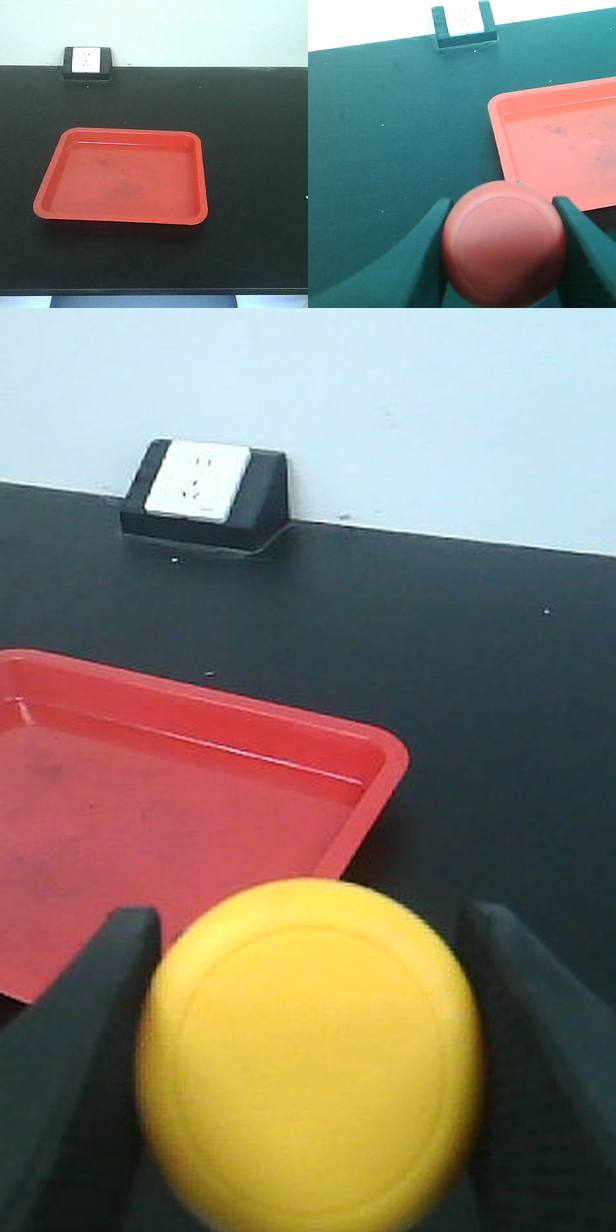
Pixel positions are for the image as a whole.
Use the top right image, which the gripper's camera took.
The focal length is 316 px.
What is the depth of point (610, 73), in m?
0.647
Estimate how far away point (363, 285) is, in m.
0.065
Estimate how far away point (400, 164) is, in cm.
48.8
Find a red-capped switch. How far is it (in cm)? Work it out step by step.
Location: (505, 249)
Endpoints: (442, 244), (565, 244)
Span in pixels = 565 - 442 = 123 px
Physical span ≈ 3.7 cm
Depth = focal length · physical span / span in pixels = 316 · 3.7 / 123 = 9.5 cm
